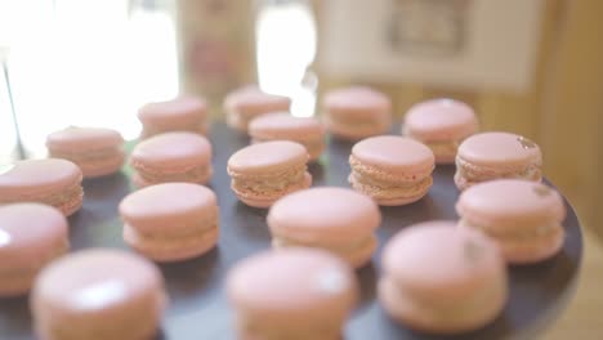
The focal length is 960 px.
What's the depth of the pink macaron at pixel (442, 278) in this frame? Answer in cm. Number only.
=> 34.0
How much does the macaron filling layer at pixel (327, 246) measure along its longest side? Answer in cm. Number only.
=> 4.0
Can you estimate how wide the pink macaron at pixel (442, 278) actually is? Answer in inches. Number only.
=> 1.8
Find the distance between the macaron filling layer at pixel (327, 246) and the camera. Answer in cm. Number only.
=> 37.7
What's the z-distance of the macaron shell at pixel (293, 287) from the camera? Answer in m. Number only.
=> 0.332
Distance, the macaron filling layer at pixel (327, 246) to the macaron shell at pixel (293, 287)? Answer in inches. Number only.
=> 1.9
